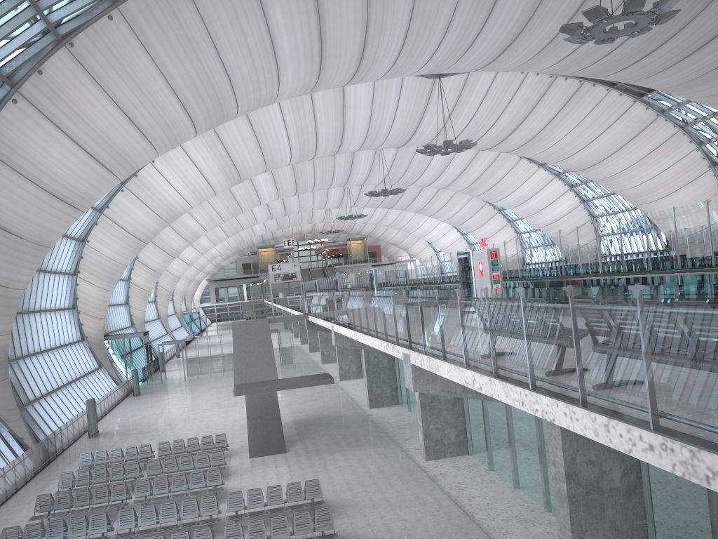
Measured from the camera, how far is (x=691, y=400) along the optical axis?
4.04 metres

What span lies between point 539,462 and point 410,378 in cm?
685

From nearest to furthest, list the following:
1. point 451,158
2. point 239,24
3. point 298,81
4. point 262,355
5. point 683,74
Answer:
point 239,24, point 262,355, point 298,81, point 683,74, point 451,158

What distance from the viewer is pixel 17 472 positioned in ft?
75.5

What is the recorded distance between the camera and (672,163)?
158ft

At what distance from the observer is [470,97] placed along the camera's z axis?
43481 mm

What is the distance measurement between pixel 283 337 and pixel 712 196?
1412 inches

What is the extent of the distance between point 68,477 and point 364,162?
151 ft

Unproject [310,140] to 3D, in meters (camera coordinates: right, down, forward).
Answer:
(-3.47, -9.22, 44.29)

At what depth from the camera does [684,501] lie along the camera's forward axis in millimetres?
10811

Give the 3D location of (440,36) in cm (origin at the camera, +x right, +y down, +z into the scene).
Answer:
(369, -1053, 2808)

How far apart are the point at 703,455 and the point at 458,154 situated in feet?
198

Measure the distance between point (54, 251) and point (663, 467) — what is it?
36952mm

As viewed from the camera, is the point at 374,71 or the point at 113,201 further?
the point at 113,201

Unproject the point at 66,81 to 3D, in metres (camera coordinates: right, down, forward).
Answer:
(-10.21, -6.56, 21.75)

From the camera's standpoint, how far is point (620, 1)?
1079 inches

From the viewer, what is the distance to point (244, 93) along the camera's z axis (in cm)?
2736

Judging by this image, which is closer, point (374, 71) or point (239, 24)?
point (239, 24)

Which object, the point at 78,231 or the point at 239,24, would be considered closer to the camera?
the point at 239,24

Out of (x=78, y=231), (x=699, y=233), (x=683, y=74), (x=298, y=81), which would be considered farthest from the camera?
(x=78, y=231)

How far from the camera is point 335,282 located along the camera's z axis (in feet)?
143

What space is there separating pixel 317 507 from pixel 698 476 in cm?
1402

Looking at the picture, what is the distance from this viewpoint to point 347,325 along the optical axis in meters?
17.9
